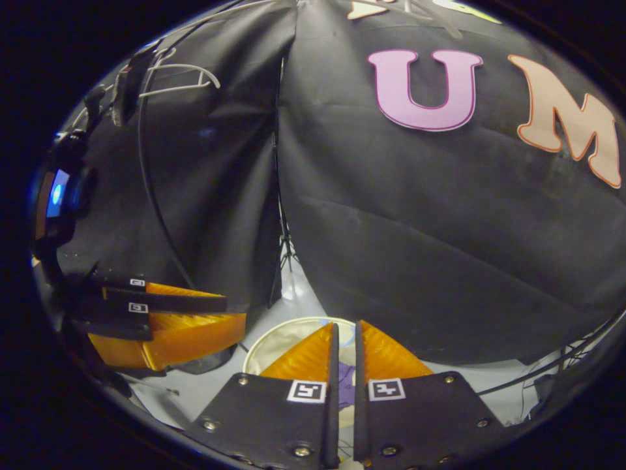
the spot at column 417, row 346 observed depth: 71.1 cm
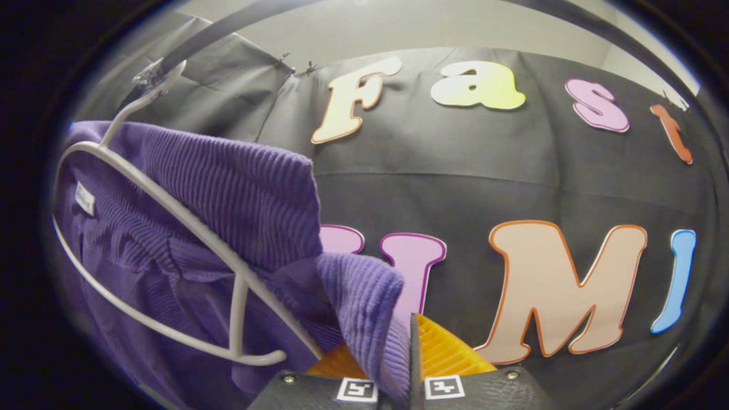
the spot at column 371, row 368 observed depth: 6.6 cm
